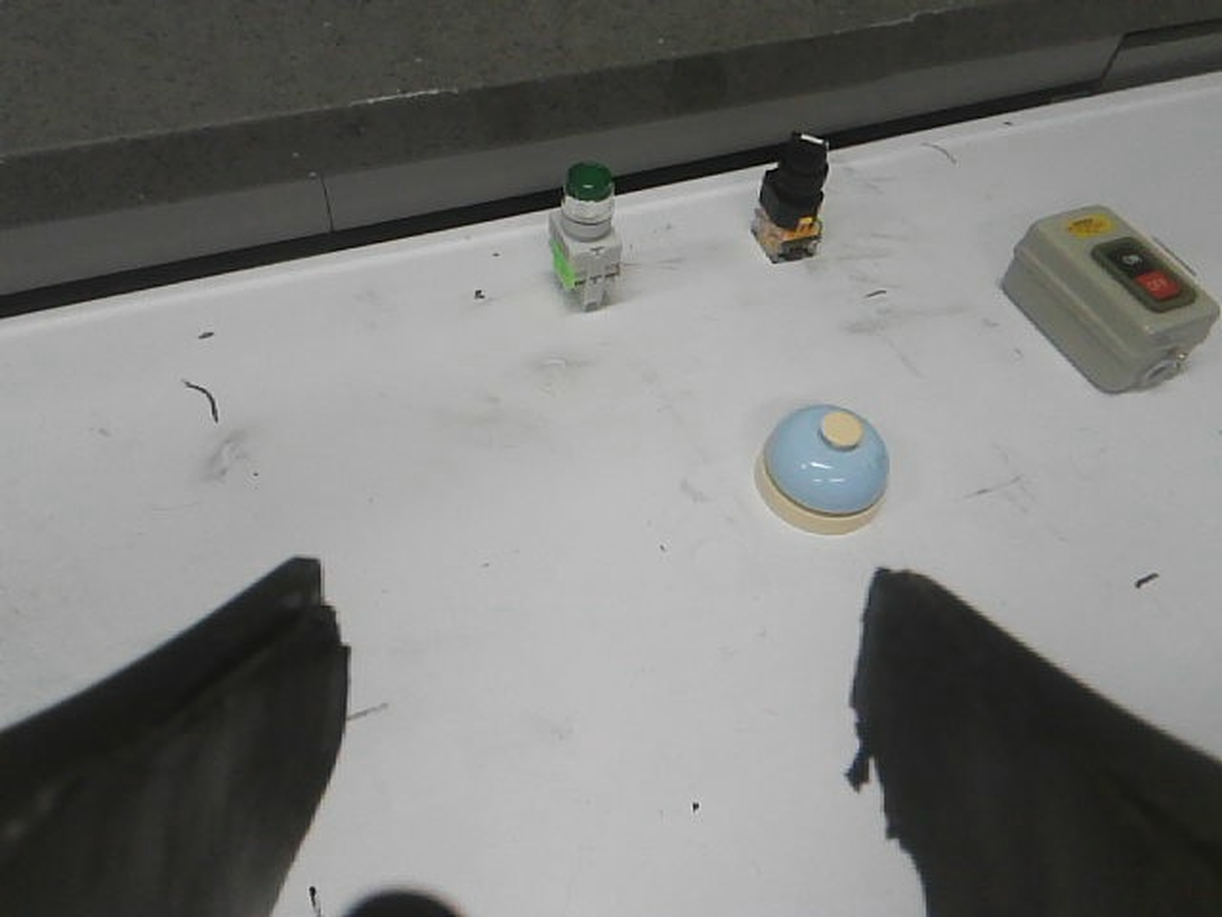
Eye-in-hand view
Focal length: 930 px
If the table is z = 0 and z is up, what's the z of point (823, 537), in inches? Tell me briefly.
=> Measured up from the table, point (823, 537) is at 0.0 in.
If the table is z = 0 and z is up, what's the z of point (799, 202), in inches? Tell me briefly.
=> Point (799, 202) is 1.7 in above the table.
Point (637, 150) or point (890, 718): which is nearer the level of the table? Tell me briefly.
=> The one that's lower is point (637, 150).
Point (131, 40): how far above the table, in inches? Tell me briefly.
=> Measured up from the table, point (131, 40) is at 3.8 in.
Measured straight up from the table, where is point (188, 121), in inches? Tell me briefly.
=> Measured up from the table, point (188, 121) is at 3.8 in.
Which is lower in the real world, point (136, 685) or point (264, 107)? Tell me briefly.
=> Of point (136, 685) and point (264, 107), point (264, 107) is lower.
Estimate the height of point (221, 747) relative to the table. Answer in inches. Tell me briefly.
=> Point (221, 747) is 11.4 in above the table.
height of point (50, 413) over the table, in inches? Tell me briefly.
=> Relative to the table, the height of point (50, 413) is 0.0 in.
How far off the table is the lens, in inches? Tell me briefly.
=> The camera is 14.7 in above the table.
